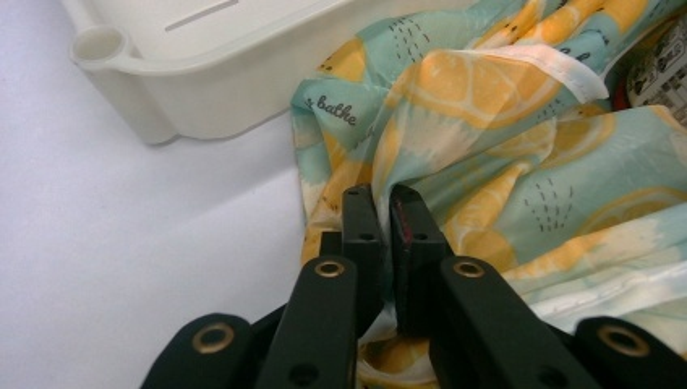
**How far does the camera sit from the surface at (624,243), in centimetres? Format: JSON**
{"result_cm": 8.7}

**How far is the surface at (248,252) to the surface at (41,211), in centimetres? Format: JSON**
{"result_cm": 7.2}

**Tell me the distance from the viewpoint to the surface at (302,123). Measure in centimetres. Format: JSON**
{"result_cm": 11.4}

